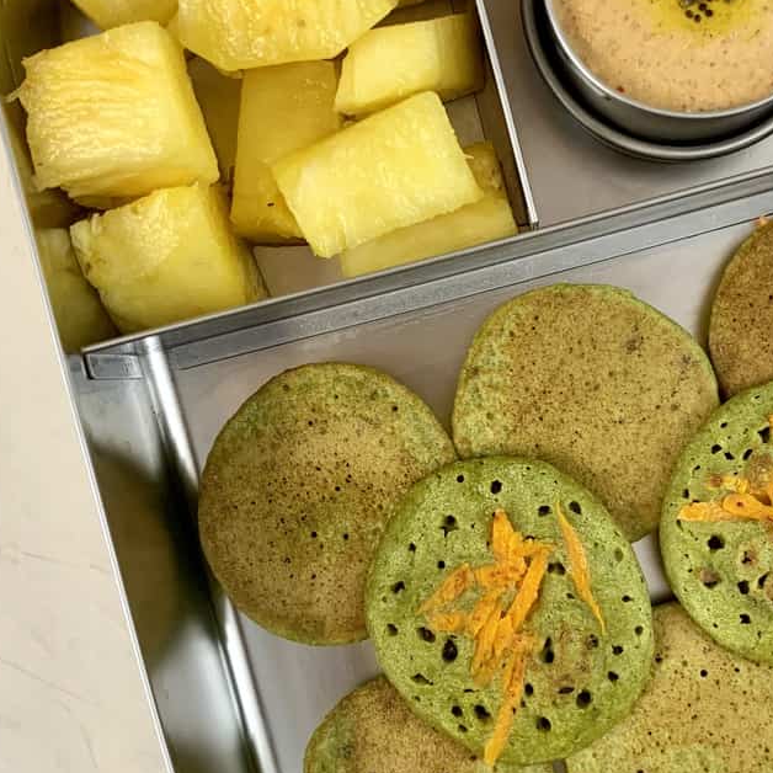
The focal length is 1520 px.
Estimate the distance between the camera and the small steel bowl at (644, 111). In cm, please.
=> Estimated at 23.8 cm.
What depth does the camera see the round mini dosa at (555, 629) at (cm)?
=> I'd say 25.1 cm.
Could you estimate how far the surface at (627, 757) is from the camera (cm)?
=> Roughly 26.2 cm from the viewpoint.
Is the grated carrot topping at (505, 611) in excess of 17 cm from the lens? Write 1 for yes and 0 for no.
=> 1
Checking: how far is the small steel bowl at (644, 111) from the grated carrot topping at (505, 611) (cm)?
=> Roughly 8.3 cm in a straight line.
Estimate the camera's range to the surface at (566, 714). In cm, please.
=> Maybe 25.3 cm.
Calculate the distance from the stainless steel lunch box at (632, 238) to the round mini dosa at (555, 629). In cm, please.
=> It comes to 6.8 cm.
